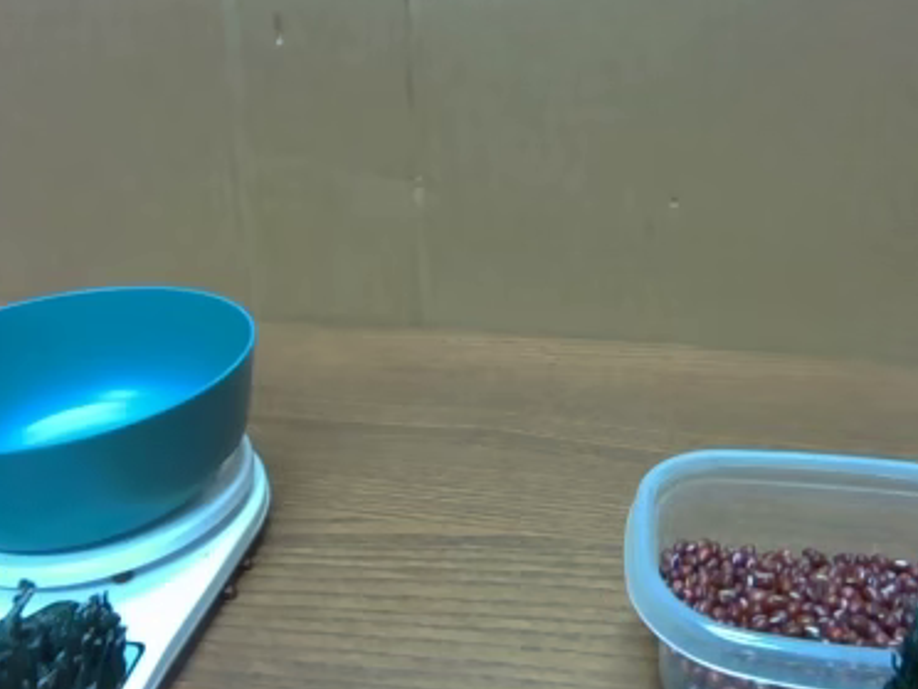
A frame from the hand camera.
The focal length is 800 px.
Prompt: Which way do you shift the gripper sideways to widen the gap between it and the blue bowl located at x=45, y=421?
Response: Right

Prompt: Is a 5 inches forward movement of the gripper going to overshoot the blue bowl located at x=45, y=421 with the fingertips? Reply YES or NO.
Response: NO

